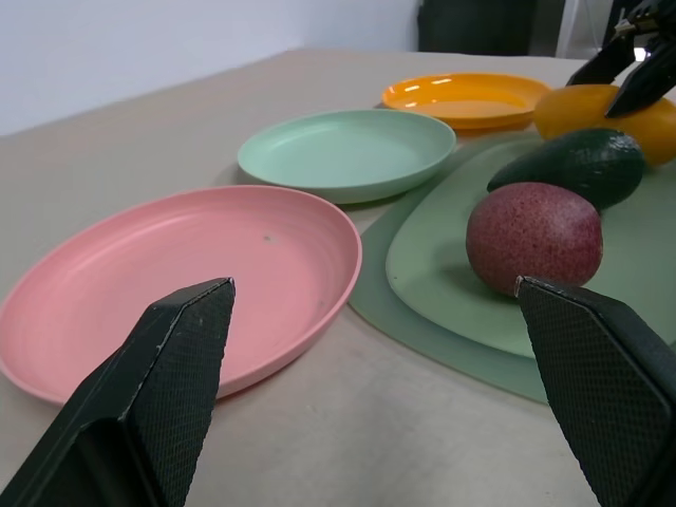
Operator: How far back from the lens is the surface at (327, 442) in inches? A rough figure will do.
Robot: 6 in.
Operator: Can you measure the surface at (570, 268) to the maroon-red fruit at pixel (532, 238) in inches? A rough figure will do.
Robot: 1 in.
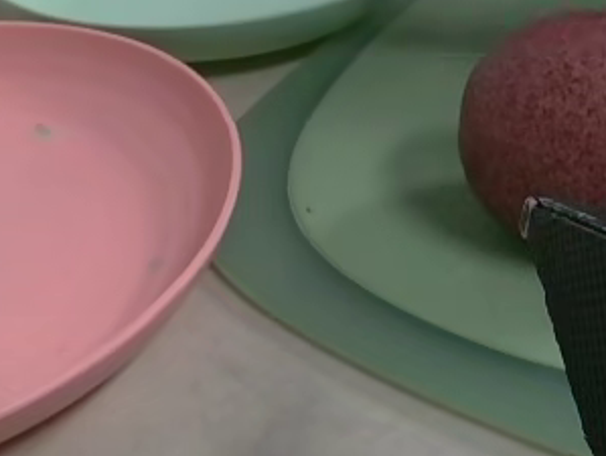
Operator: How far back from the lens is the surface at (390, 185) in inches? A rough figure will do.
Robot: 9 in.
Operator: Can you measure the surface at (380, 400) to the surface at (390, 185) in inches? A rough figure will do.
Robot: 3 in.
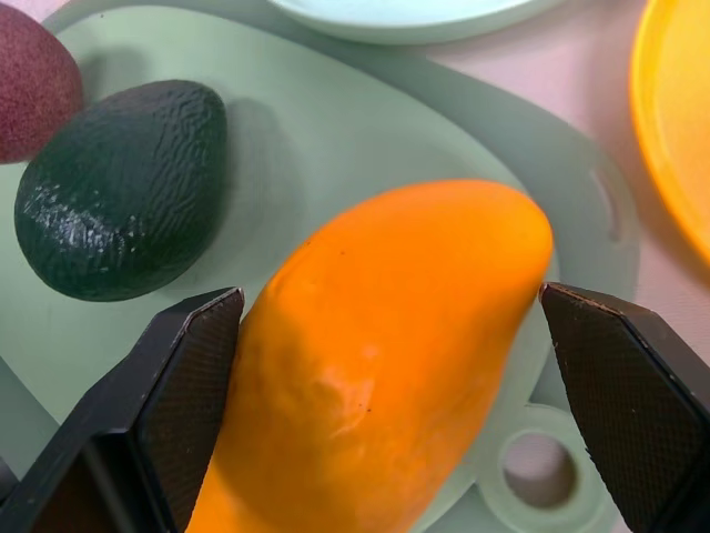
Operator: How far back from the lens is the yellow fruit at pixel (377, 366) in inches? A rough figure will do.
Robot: 3 in.
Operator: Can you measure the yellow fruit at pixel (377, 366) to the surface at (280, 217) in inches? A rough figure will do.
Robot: 3 in.
